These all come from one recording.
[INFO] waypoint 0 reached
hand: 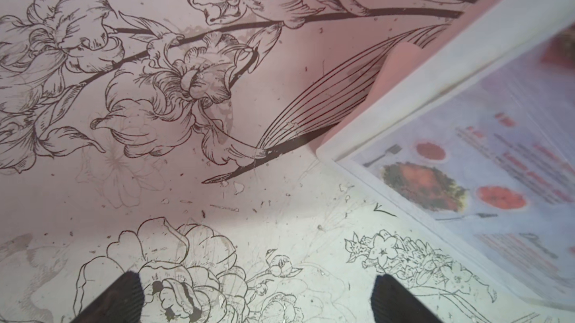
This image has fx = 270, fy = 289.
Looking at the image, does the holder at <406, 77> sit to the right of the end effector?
yes

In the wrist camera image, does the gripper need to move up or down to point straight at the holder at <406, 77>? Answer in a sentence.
In the gripper's camera frame, the direction toward the holder at <406, 77> is up.

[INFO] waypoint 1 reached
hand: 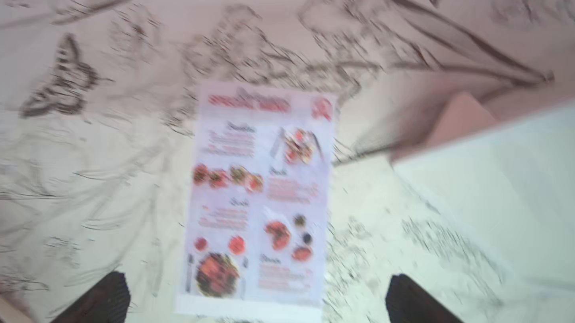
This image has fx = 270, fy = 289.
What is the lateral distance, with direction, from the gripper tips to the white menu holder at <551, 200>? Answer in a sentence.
The horizontal offset in the image from the tool tip to the white menu holder at <551, 200> is 20 cm to the right.

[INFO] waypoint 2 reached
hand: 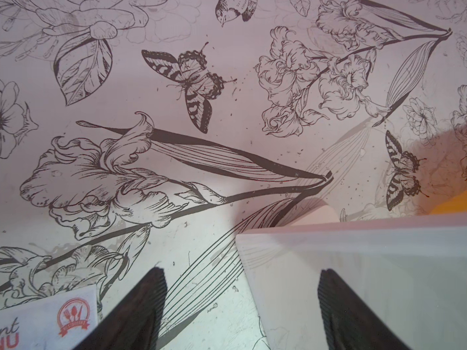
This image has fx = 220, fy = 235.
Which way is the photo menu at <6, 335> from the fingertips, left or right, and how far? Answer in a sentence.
The side offset from the fingertips to the photo menu at <6, 335> works out to 16 cm to the left.

